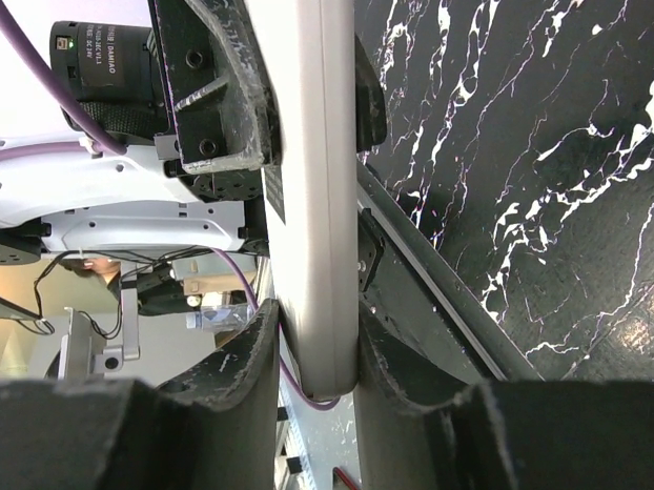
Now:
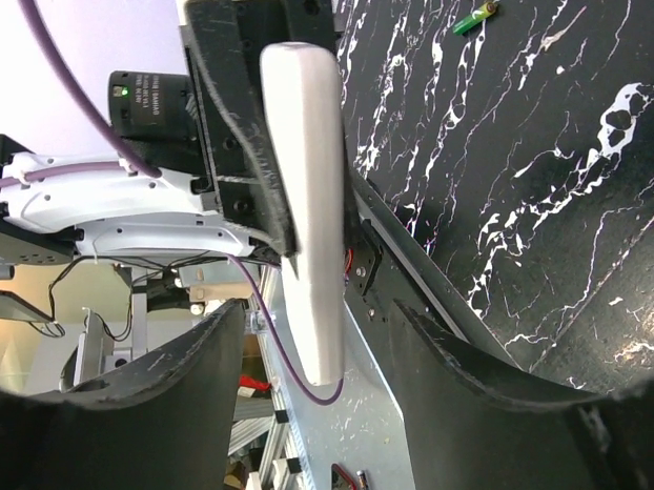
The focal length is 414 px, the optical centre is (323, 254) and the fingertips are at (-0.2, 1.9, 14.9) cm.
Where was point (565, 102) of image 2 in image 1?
[602, 69]
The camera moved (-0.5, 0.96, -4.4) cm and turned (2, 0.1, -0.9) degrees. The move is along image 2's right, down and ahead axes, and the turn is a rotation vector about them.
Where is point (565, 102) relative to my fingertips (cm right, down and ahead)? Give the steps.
In image 1: (602, 69)
Lens distortion: small
With the camera's turn undone = (602, 69) rotated by (-2, -0.1, 0.9) degrees = (600, 91)
Parallax in x = 600 - 565 = 35 px
Pixels from centre = 600 - 323 = 277 px
Depth = (focal length * move right - pixels from centre * move ahead) / parallax = (414 * (-0.5) - 277 * (-4.4)) / 35 = (-207 - (-1218.8)) / 35 = 1011.8 / 35 = 28.9 cm
Right of the camera ~ 17.1 cm
Down from the camera ~ -10.8 cm
From the fingertips = (right, down, depth) - fingertips = (17.1, -10.8, 28.9) - (-0.2, 1.9, 14.9) = (17.3, -12.7, 14.0) cm
Between the fingers? no
